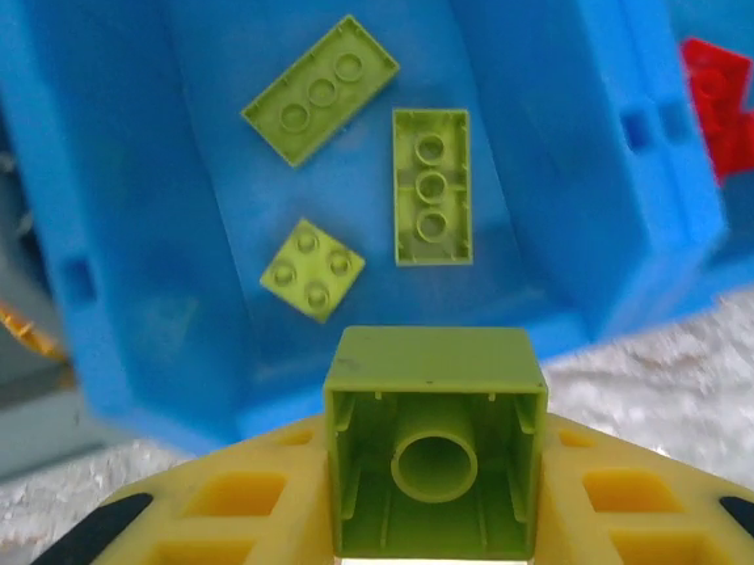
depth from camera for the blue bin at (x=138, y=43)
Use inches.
7.1 in.
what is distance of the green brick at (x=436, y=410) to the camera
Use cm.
7.5 cm.
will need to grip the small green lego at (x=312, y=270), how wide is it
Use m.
0.032 m.
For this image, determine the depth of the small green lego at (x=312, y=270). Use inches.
8.2 in.
